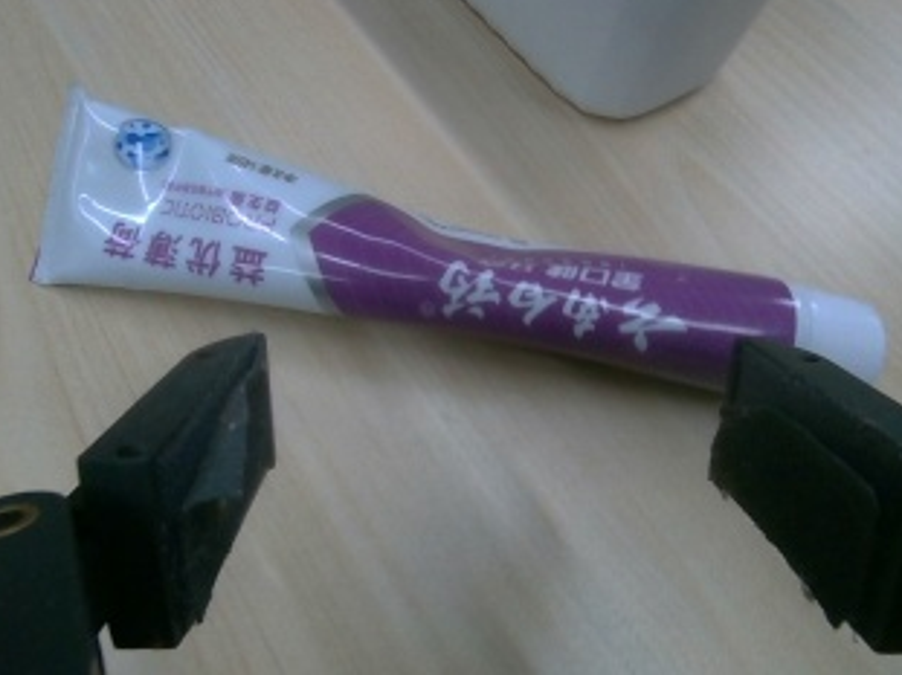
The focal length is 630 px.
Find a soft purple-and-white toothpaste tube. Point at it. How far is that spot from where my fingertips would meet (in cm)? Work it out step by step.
Where the fingertips would meet: pixel (486, 364), depth ~ 11.2 cm
Soft purple-and-white toothpaste tube: pixel (184, 215), depth ~ 14.1 cm
Ahead = object depth - fingertip depth = 14.1 - 11.2 = 2.9 cm
Right of the fingertips ~ -6.5 cm
Down from the fingertips ~ -3.1 cm
Total distance = sqrt(ahead**2 + right**2 + down**2) = sqrt(2.9**2 + (-6.5)**2 + (-3.1)**2) = 7.8 cm
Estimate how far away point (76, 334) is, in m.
0.146
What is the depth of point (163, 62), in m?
0.185
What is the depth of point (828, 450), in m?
0.073
